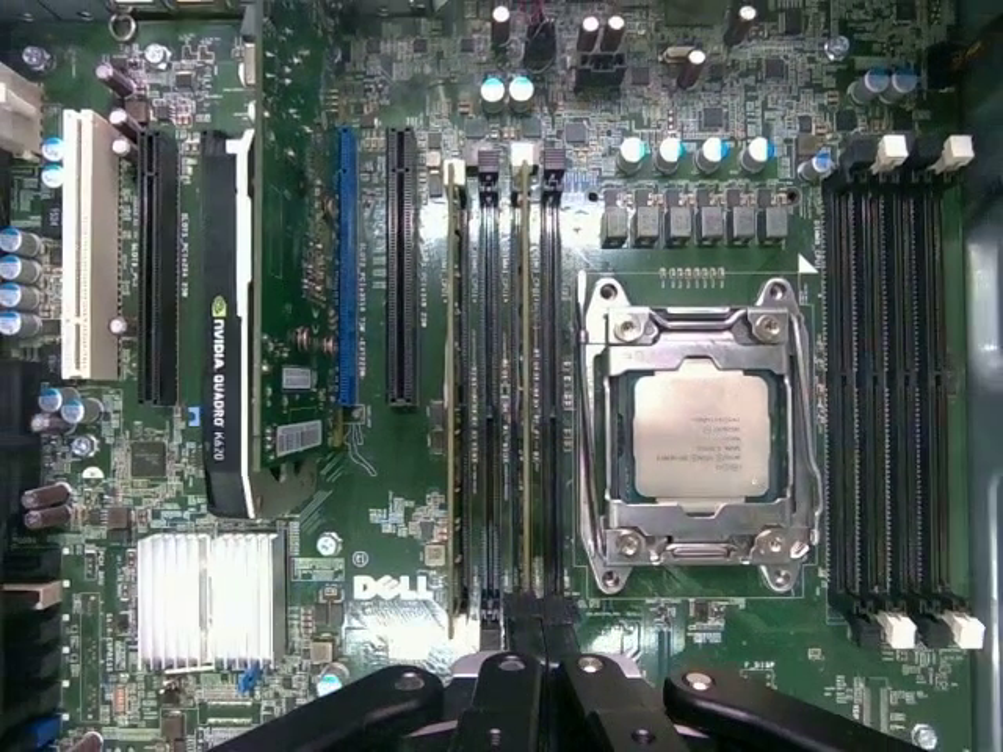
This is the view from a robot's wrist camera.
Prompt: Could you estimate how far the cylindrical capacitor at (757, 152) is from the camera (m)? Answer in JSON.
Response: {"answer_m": 0.198}

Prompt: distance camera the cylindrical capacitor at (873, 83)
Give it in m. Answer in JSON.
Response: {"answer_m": 0.197}

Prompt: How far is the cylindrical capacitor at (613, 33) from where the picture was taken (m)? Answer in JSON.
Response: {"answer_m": 0.197}

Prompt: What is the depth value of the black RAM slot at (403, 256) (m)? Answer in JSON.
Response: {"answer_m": 0.203}

